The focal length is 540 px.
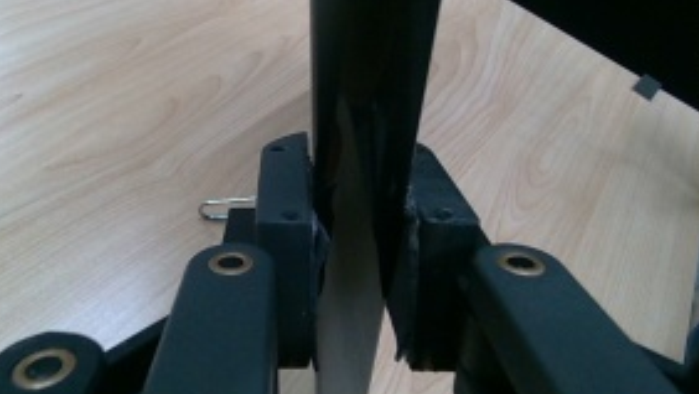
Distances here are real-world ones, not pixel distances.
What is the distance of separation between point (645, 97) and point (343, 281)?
0.573m

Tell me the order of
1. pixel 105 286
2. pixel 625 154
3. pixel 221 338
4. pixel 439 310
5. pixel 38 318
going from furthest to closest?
pixel 625 154 > pixel 105 286 > pixel 38 318 > pixel 439 310 > pixel 221 338

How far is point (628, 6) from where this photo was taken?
3.026 ft

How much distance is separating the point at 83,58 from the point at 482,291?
0.348 m

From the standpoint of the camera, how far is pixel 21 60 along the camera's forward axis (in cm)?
32.1

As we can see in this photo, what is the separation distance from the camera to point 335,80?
75 mm

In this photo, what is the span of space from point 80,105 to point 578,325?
0.324 m

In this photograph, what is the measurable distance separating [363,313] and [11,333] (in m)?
0.204

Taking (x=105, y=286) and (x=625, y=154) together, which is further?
(x=625, y=154)

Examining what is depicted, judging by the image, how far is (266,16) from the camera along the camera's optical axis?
0.443 meters

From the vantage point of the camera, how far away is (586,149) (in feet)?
1.551

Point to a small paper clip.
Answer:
(224, 206)

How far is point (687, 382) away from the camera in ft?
0.218

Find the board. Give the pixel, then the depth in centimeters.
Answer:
(370, 63), 7.2 centimeters

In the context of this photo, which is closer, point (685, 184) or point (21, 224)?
point (21, 224)

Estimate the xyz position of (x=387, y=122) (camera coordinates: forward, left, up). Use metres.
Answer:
(0.076, -0.005, 0.010)

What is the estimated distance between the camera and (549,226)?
39.5 centimetres

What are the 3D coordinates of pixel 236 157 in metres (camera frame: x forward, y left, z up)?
(0.334, 0.072, 0.025)

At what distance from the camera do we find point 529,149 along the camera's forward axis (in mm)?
446
